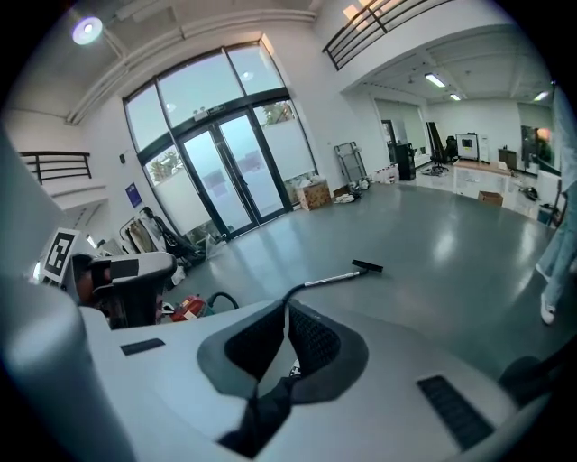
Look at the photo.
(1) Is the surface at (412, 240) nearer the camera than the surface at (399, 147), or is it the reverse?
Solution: the surface at (412, 240)
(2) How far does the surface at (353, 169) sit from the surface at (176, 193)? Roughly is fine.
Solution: about 3.9m
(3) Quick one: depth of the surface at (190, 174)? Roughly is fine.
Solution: about 2.2m
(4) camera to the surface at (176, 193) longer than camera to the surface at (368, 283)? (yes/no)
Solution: yes
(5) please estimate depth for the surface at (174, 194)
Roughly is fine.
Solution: about 2.2m
